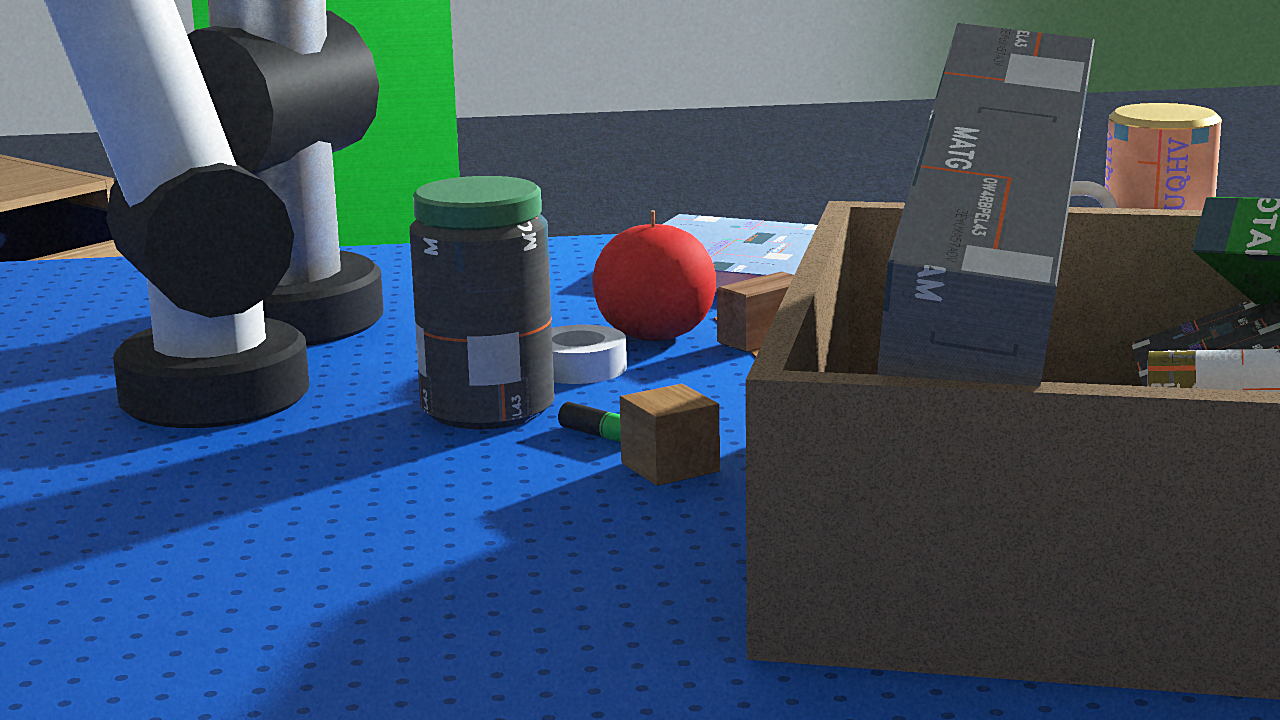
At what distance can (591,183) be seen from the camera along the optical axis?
15.047ft

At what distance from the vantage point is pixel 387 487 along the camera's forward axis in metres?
0.943

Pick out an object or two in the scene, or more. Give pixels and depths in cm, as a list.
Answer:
- battery (590, 420): 100.1 cm
- jar (482, 301): 99.2 cm

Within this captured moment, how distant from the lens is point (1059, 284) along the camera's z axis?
971 mm

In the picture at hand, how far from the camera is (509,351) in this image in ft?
3.297

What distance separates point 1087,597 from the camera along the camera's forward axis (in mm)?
716

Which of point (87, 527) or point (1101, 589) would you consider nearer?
point (1101, 589)

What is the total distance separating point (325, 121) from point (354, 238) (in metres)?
2.796

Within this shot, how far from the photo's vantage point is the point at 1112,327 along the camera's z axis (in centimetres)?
97.2

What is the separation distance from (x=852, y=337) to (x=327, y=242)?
0.371m

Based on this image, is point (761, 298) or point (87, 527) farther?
point (761, 298)

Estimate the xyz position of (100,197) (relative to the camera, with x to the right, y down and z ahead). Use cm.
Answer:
(-60.9, -18.3, 209.8)

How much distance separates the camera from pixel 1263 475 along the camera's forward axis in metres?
0.687

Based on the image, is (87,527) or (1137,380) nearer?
(87,527)

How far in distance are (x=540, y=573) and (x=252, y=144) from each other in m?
0.414

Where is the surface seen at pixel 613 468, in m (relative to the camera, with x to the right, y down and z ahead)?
(-0.014, 0.056, 0.961)

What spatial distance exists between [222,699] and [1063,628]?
1.085ft

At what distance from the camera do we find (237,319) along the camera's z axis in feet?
3.421
